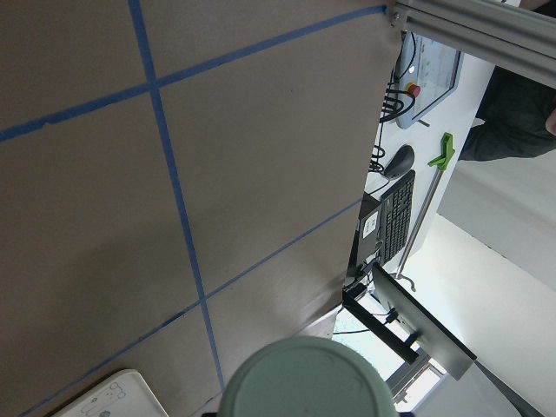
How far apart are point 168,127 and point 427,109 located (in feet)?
2.500

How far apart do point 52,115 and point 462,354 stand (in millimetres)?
965

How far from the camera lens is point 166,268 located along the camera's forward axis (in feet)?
1.868

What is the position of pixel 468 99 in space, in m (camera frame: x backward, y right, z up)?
(-1.186, 0.561, 0.326)

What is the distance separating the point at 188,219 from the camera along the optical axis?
54.2 cm

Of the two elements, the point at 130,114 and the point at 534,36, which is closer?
the point at 130,114

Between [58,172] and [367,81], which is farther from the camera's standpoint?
[367,81]

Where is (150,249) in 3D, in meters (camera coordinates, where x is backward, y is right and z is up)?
(-0.528, -0.167, -0.052)

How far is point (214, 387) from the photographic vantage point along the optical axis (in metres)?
0.912

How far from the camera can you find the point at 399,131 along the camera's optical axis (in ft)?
3.332

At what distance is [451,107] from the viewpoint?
1.139 metres

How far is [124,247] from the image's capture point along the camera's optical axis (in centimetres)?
49.7

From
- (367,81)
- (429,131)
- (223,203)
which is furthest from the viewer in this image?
(429,131)

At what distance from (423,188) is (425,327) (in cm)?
50.8

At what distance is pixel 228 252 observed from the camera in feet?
2.127

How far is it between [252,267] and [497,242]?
1957mm

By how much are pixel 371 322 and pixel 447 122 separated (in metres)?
0.637

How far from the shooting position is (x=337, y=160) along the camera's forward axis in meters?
0.704

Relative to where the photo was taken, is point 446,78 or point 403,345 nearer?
point 446,78

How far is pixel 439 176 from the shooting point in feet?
4.555

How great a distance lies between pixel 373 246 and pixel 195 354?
2.108 ft

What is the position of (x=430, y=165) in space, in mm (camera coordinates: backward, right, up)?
(-1284, 485, 142)

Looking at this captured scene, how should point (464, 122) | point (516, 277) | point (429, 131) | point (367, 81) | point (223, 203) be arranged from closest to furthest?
point (223, 203)
point (367, 81)
point (429, 131)
point (464, 122)
point (516, 277)
